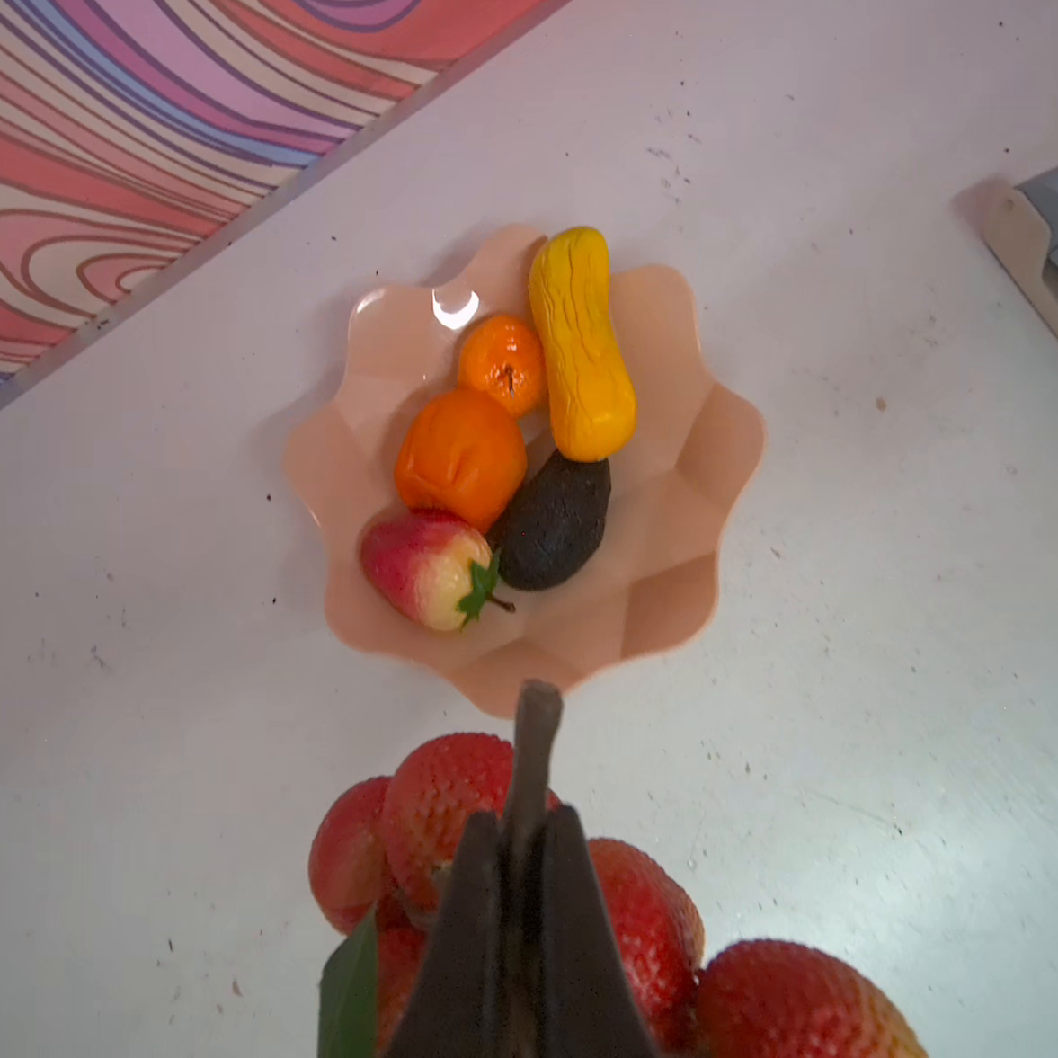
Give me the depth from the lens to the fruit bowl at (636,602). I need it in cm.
32.1 centimetres
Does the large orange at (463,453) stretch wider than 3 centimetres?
yes
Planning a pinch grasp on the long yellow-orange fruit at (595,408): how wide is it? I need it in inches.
1.5 inches
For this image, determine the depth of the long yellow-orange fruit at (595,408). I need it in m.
0.305 metres
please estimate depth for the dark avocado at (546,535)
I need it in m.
0.319 metres
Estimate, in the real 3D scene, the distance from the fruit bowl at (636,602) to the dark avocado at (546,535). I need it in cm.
5.8 centimetres
